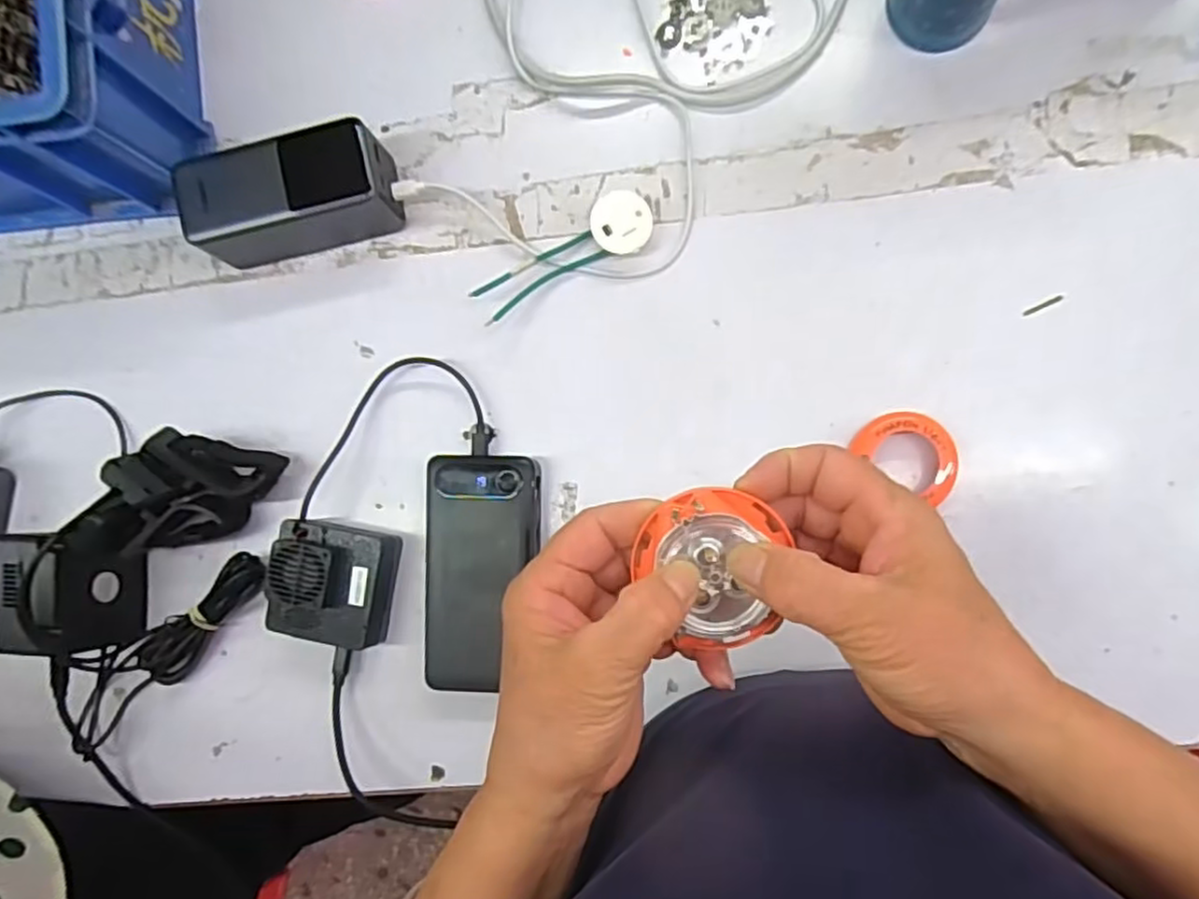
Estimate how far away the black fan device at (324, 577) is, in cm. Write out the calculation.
Endpoints: (266, 571), (394, 594)
True size ≈ 8.7 cm
Size in the image = √((394 − 266)² + (594 − 571)²) = 130 px
Focal length ≈ 700 px
Depth = focal length × true size / size in the image = 700 × 8.7 / 130 = 46.8 cm
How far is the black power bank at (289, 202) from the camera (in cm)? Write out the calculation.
Endpoints: (179, 223), (397, 169)
True size ≈ 14.8 cm
Size in the image = √((397 − 179)² + (223 − 169)²) = 225 px
Depth = focal length × true size / size in the image = 700 × 14.8 / 225 = 46.0 cm
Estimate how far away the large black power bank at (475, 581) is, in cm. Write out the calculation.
Endpoints: (484, 455), (481, 692)
True size ≈ 15.9 cm
Size in the image = √((484 − 481)² + (692 − 455)²) = 237 px
Depth = focal length × true size / size in the image = 700 × 15.9 / 237 = 47.0 cm
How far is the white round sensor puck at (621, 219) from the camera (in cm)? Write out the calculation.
Endpoints: (621, 189), (621, 257)
True size ≈ 4.4 cm
Size in the image = 257 − 189 = 68 px
Depth = focal length × true size / size in the image = 700 × 4.4 / 68 = 45.3 cm
